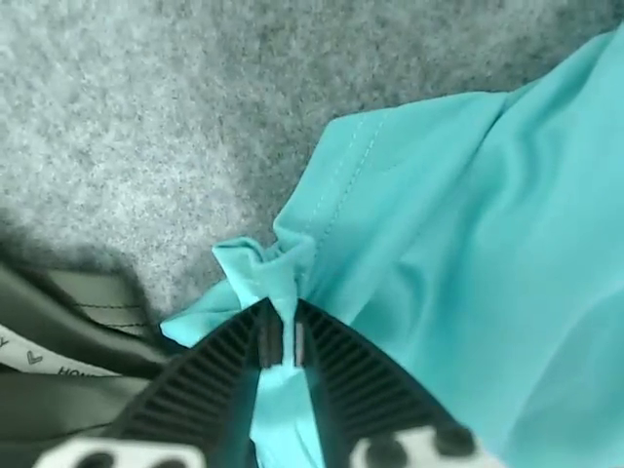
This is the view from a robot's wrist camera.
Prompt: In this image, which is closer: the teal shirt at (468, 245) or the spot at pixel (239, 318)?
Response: The spot at pixel (239, 318)

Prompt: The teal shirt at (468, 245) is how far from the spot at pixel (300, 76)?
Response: 76 mm

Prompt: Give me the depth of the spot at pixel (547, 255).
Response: 137 mm

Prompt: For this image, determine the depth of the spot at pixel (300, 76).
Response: 138 mm

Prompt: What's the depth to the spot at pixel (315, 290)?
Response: 144 mm

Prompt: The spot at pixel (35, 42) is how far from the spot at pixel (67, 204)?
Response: 52 mm

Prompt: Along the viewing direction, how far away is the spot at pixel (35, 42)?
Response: 133 mm

